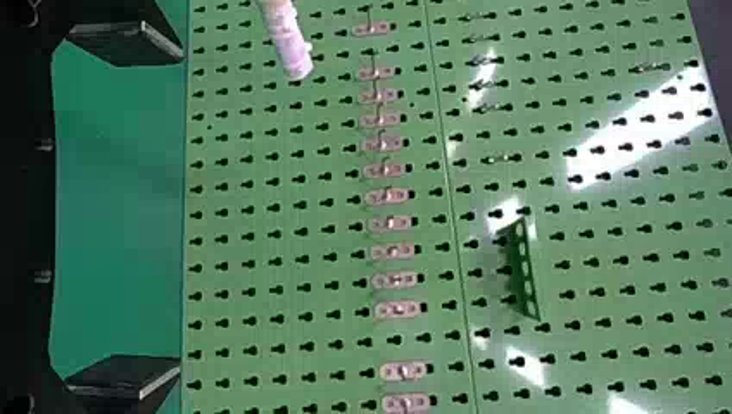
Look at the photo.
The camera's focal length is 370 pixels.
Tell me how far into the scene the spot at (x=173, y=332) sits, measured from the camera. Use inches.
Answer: 25.3
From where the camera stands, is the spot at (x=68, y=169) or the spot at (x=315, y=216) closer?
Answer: spot at (x=68, y=169)
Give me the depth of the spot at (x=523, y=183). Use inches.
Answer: 26.6
